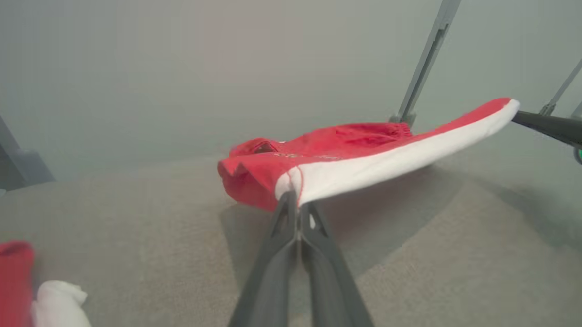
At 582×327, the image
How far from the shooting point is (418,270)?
22.5 cm

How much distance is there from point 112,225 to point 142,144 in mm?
368

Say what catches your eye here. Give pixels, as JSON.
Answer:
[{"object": "garment", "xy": [374, 156]}]

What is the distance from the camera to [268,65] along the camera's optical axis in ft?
1.784

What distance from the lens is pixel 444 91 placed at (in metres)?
0.820

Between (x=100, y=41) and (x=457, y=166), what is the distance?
60.2 cm

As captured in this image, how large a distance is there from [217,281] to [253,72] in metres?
0.444

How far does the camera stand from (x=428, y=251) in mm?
242

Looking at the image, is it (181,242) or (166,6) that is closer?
(181,242)

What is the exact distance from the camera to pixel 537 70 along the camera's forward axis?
0.921m

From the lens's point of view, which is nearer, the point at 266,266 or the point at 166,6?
the point at 266,266

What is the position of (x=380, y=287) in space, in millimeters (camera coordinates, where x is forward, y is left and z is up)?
(210, -75, -104)

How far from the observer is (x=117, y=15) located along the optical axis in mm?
400

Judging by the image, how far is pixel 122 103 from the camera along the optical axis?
0.490 metres

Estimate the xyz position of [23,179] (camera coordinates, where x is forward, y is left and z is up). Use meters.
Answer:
(0.516, 0.546, -0.033)

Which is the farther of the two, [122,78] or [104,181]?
[122,78]

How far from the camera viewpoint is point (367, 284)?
8.31 inches

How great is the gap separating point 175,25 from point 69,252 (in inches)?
15.15
